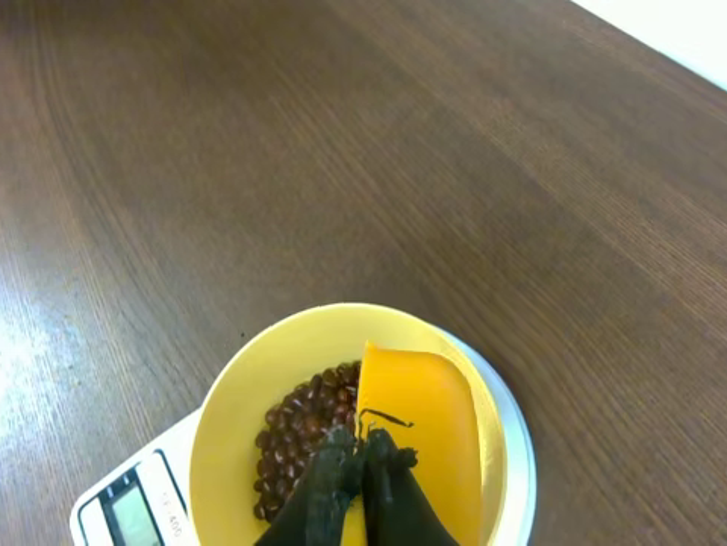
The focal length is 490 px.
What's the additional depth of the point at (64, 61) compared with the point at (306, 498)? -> 41.6 cm
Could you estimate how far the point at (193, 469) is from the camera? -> 18.9 cm
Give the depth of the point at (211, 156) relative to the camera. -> 38.4 cm
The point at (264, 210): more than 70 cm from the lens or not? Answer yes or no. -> No
